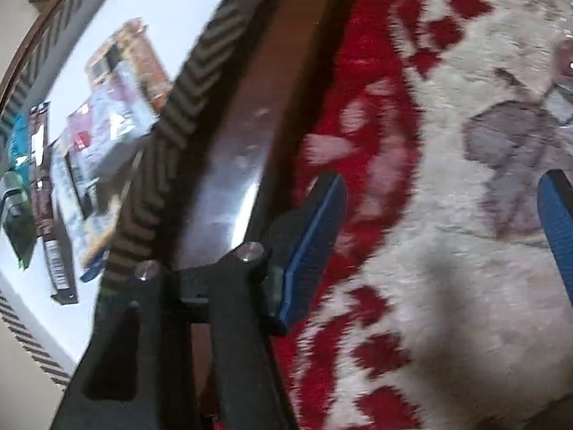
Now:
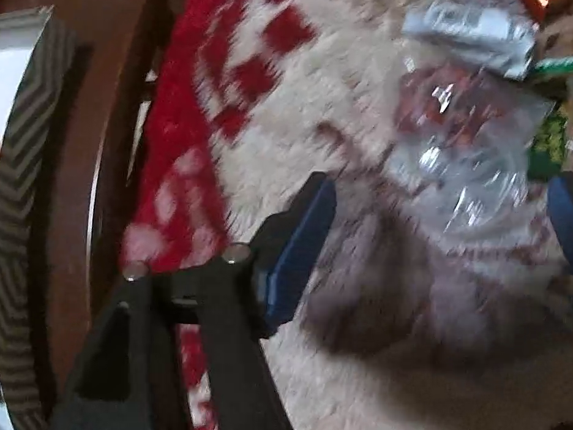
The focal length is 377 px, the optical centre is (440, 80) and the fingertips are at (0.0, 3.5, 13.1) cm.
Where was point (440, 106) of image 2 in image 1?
out of view
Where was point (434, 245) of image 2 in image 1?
out of view
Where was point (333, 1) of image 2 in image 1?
out of view
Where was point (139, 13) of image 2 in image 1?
out of view
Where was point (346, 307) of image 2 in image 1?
[515, 196]
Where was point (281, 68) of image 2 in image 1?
[466, 28]
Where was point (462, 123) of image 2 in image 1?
out of view
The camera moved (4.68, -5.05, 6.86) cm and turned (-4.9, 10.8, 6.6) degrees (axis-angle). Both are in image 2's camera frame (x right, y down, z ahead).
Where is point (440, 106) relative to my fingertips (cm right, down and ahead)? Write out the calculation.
Match in image 1: out of view, so can't triangulate
Depth by eye ≈ 15.2 cm
Right of the camera = (x - centre x) · depth / focal length = (440 - 440) · 15.2 / 377 = 0.0 cm
Down from the camera = (y - centre y) · depth / focal length = (106 - 80) · 15.2 / 377 = 1.0 cm
Offset = (right, down, depth) - fingertips = (0.0, 1.0, 15.2) - (0.0, 3.5, 13.1) = (0.0, -2.5, 2.1) cm
Is that point where the fingertips would close? no
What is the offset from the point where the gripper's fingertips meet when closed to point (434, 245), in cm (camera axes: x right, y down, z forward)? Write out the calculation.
Match in image 1: out of view, so can't triangulate
Depth by eye ≈ 15.4 cm
Right of the camera ≈ -0.3 cm
Down from the camera ≈ 7.2 cm
Offset = (right, down, depth) - fingertips = (-0.3, 7.2, 15.4) - (0.0, 3.5, 13.1) = (-0.3, 3.7, 2.3) cm
Is that point where the fingertips would close? no
